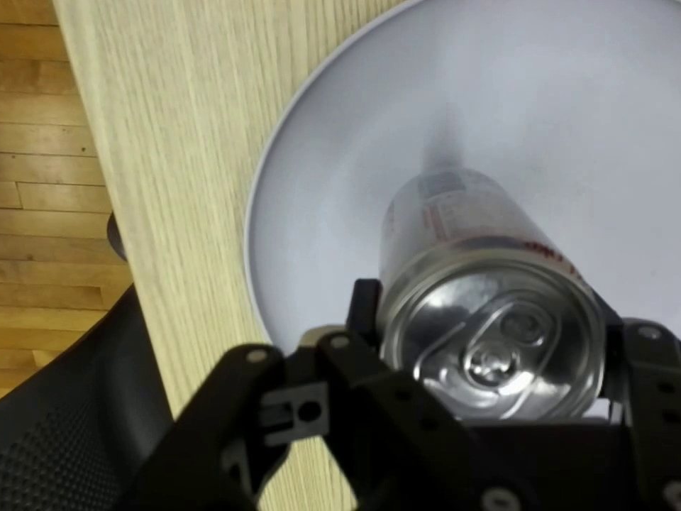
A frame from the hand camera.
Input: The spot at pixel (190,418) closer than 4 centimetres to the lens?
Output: Nope
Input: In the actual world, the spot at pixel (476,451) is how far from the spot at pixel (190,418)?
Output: About 52 millimetres.
